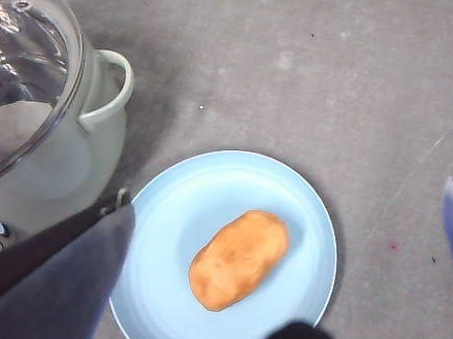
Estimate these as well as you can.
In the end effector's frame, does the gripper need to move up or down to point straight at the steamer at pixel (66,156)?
Down

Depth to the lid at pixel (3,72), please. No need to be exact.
Approx. 467 mm

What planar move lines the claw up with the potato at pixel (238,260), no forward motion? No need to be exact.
Left: 41 mm; down: 173 mm

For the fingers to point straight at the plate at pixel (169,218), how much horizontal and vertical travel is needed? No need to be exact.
Left: 115 mm; down: 182 mm

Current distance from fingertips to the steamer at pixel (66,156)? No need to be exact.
Approx. 305 mm

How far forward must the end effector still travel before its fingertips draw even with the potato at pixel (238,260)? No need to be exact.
Approx. 191 mm

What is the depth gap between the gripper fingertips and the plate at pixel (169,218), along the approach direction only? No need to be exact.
Approx. 262 mm

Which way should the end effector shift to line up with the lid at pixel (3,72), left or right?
Left

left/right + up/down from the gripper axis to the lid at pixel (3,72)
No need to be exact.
Left: 286 mm; down: 59 mm

